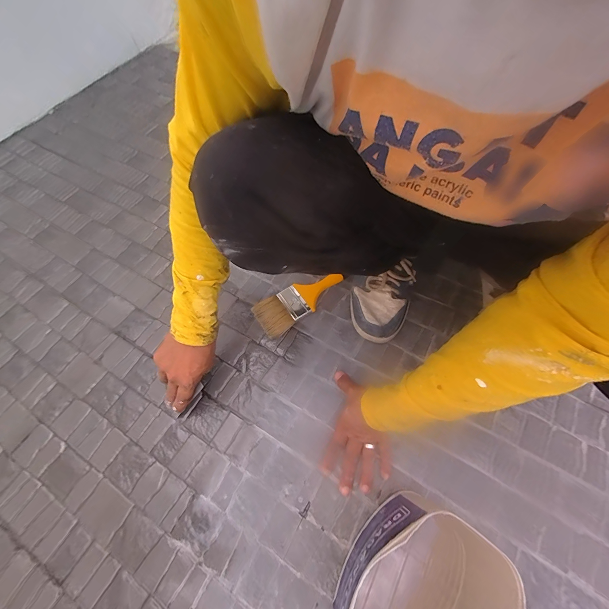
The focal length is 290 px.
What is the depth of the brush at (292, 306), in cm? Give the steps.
Edge pixels: (262, 328), (341, 275)
Real span across the line of sight: about 19.0 cm
Span in the image = sqrt((341 - 262)^2 + (328 - 275)^2) = 95 px
Depth = focal length * real span / span in the image = 290 * 19.0 / 95 = 58.0 cm
